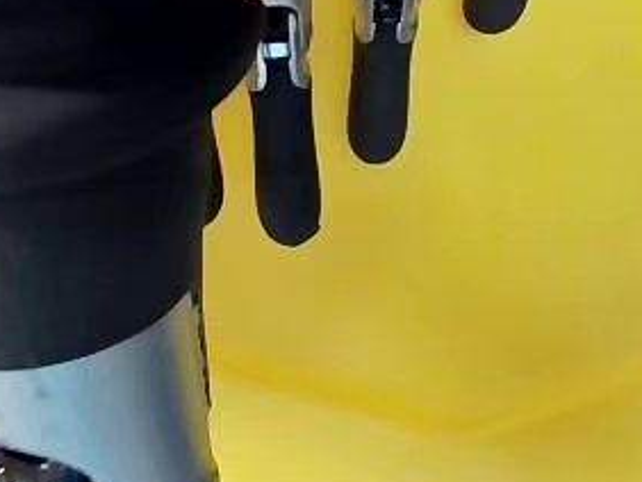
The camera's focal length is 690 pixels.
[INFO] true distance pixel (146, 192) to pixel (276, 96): 81mm
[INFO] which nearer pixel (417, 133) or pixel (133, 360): pixel (133, 360)
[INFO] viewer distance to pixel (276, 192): 147mm
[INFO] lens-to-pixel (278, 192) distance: 147mm
